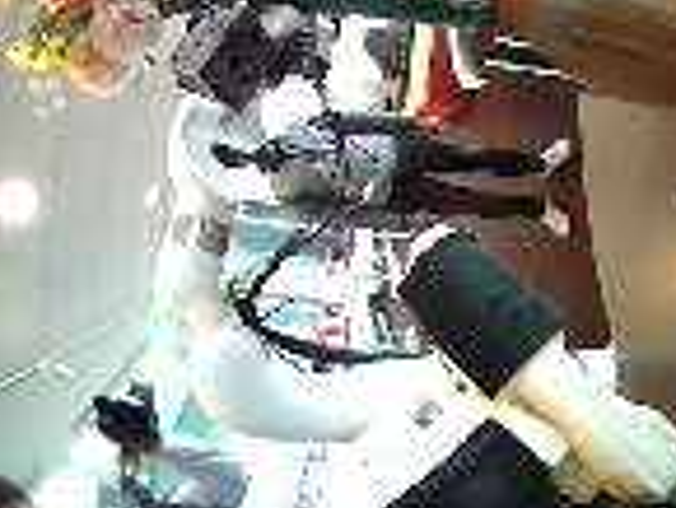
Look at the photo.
What depth does the camera see the surface at (417, 11) at (inches)? -> Roughly 9.8 inches.
How far away does the surface at (235, 76) sit from the point where this was shot (inches)? -> Roughly 8.8 inches.
Please report the distance between the lens and the surface at (515, 76). Answer in inches. -> Roughly 10.7 inches.
i need the depth for the surface at (142, 202)
Answer in inches. -> Roughly 116.7 inches.
Find the distance between the surface at (268, 417) and the camera. Answer in inches. -> Roughly 15.7 inches.
What's the camera depth reading for the surface at (440, 67) (inches)? -> Roughly 93.0 inches.
Next, the distance between the surface at (235, 76) and the surface at (417, 11). Answer in inches. -> Roughly 6.5 inches.
